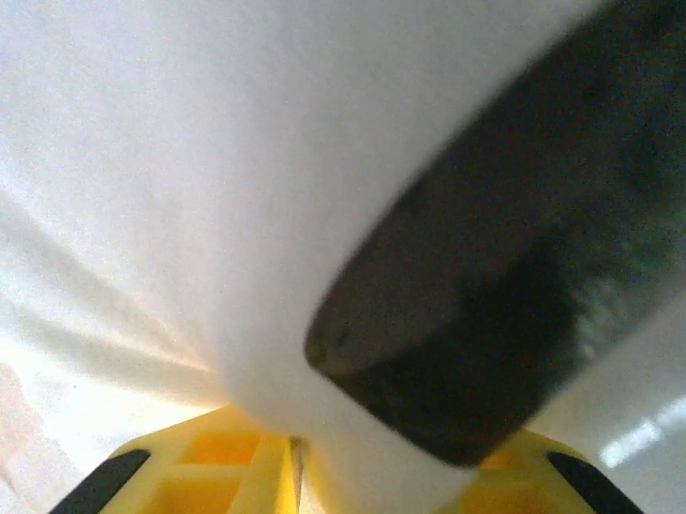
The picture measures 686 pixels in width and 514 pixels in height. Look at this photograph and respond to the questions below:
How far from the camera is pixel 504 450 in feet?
0.219

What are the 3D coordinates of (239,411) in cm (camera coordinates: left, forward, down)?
(1.9, 7.7, 2.9)

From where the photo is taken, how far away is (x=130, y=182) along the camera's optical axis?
114mm

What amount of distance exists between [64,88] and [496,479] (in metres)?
0.129

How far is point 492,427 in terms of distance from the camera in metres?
0.073

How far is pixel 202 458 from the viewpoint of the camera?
0.230ft

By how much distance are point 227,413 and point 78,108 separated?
0.292 ft

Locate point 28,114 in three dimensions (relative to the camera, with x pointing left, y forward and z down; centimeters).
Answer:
(8.4, 11.2, -3.8)

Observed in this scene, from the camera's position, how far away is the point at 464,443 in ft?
0.236

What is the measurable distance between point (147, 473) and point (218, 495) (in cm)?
1.0

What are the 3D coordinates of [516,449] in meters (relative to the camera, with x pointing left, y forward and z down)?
(-0.027, 0.066, 0.030)

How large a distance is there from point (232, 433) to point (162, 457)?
0.040ft

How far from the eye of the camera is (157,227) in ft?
0.377

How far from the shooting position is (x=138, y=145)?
10.9 centimetres

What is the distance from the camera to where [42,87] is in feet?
0.355

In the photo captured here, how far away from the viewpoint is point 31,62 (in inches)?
4.19
